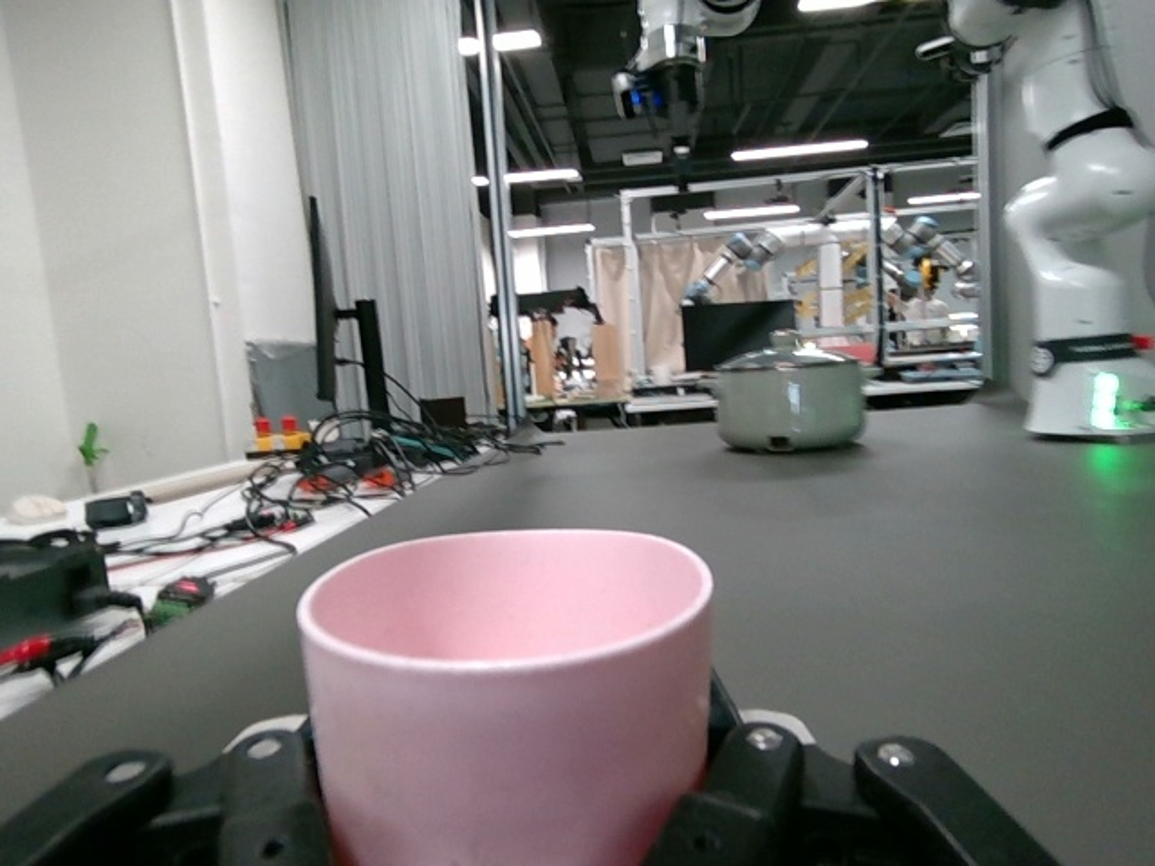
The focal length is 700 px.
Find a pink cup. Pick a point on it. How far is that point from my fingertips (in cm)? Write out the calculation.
Where the fingertips would meet: at (539, 704), depth: about 16.4 cm
Pink cup: at (511, 681), depth: about 9.0 cm
Forward = object depth - fingertip depth = 9.0 - 16.4 = -7.4 cm
Right of the fingertips: about 0.1 cm
Down from the fingertips: about -3.1 cm
Straight-line distance = sqrt(forward^2 + right^2 + down^2) = sqrt((-7.4)^2 + 0.1^2 + (-3.1)^2) = 8.0 cm
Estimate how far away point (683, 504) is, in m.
0.794
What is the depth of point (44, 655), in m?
0.430
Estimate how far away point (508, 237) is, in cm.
175.0
